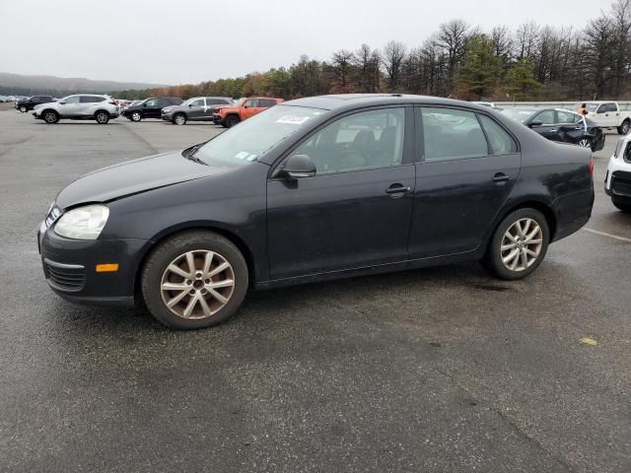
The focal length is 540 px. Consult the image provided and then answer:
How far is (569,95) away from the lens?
66312 millimetres

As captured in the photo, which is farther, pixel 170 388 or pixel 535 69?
pixel 535 69

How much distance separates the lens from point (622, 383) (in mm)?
3070

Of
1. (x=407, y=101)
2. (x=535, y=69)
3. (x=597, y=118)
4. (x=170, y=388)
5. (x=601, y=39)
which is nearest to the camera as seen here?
(x=170, y=388)

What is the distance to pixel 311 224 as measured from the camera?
3.77 m

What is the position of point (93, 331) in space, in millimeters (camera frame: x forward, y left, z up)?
(3572, 1481, -634)

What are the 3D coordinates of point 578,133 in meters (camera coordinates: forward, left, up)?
(15.96, -7.82, 3.07)

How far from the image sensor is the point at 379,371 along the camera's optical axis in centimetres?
313

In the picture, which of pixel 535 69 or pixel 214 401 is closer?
pixel 214 401

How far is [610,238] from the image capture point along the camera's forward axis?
639 centimetres

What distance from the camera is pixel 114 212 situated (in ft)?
11.1

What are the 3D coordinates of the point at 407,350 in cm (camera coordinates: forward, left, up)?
(341, -59, -72)

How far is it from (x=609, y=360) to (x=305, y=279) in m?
2.04

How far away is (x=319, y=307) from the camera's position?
4.06 meters

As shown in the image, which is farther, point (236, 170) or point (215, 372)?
point (236, 170)

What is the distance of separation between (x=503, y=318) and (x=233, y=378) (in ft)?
6.79

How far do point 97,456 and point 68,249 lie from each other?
4.73 feet

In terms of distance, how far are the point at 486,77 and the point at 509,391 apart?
251 feet

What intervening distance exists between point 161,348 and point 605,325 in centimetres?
310

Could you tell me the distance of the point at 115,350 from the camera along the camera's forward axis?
3.33 meters

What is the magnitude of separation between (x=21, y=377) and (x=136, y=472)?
1.15 m

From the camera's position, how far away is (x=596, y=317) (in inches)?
157

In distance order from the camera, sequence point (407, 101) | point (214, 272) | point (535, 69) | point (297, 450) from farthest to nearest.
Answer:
1. point (535, 69)
2. point (407, 101)
3. point (214, 272)
4. point (297, 450)
